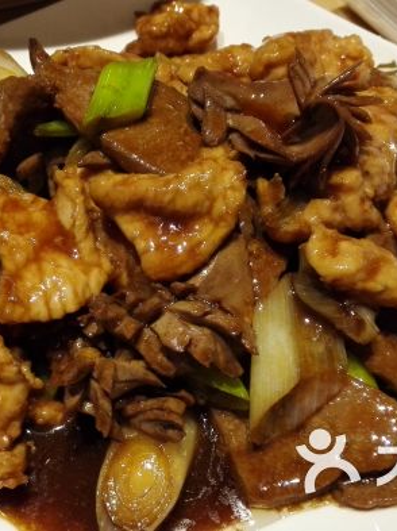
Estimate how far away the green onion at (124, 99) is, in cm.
29.7
